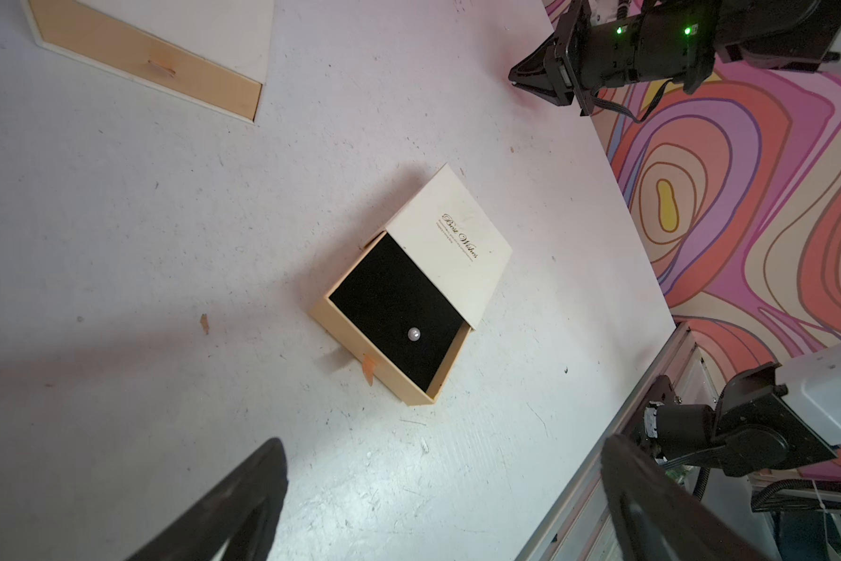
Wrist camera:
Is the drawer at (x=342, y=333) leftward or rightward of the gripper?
left

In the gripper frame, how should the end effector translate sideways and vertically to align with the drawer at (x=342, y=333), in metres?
left by 0.057, then down by 0.022

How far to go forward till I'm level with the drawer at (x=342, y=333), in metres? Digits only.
0.089

